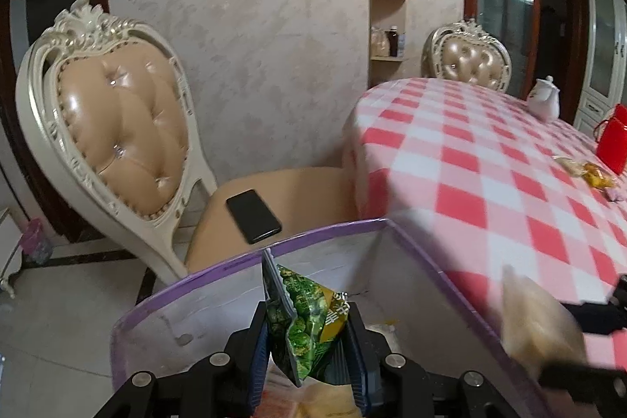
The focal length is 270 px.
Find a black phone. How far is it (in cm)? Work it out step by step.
Pixel: (253, 216)
Endpoints: (236, 226), (268, 207)
Apparent span = sqrt((268 - 236)^2 + (226 - 207)^2) = 37 px
Actual span: about 8.3 cm
Depth = focal length * actual span / apparent span = 270 * 8.3 / 37 = 60.6 cm
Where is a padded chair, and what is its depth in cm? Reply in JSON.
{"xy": [125, 128], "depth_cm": 33.5}
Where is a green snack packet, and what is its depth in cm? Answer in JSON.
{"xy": [306, 314], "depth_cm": 9.6}
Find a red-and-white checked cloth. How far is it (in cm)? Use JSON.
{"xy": [505, 185], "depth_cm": 25.2}
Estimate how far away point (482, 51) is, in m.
0.939
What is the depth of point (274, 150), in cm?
110.7
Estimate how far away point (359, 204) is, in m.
0.339
